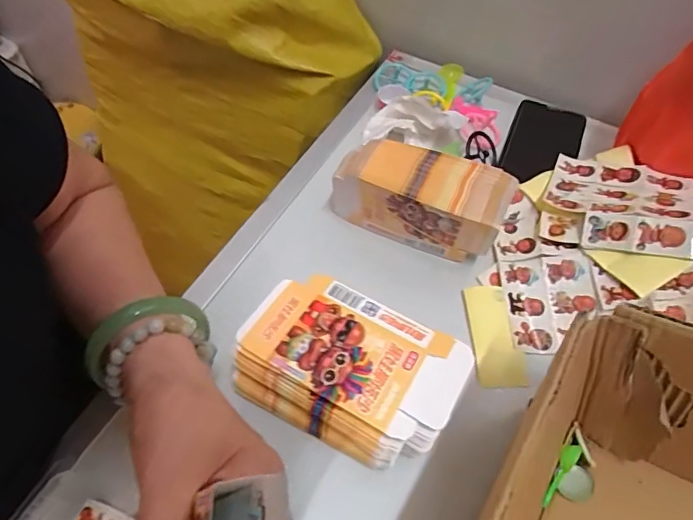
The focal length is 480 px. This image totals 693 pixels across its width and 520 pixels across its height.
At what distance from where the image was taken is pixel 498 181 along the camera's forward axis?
394 mm

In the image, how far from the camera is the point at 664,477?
1.080ft

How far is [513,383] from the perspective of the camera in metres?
0.387

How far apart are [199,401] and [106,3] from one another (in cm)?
63.1

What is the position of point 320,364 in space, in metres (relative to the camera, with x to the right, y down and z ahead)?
(-0.018, 0.070, 0.319)

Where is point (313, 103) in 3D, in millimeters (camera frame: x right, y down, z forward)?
(-41, -193, 590)

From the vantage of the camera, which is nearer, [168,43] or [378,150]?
[378,150]

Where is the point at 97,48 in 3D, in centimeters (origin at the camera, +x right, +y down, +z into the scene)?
(-38.7, -32.9, 74.4)

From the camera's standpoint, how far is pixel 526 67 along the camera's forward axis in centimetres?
60.9

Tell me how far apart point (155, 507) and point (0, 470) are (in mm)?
188

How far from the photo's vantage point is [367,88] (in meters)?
0.577

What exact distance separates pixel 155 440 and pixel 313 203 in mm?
301

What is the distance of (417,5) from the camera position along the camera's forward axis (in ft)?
1.962

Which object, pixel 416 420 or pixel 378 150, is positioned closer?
pixel 416 420

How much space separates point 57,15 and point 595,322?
1111mm

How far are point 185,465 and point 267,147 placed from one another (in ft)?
1.707

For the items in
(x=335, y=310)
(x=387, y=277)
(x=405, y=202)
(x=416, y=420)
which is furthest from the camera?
(x=387, y=277)

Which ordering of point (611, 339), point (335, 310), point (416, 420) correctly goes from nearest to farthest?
point (611, 339) < point (416, 420) < point (335, 310)

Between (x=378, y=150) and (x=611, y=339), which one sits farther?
(x=378, y=150)

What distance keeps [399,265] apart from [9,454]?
0.337 meters

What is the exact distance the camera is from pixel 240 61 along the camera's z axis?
0.598 meters

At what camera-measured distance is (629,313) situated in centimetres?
26.0

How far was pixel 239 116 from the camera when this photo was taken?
661 mm
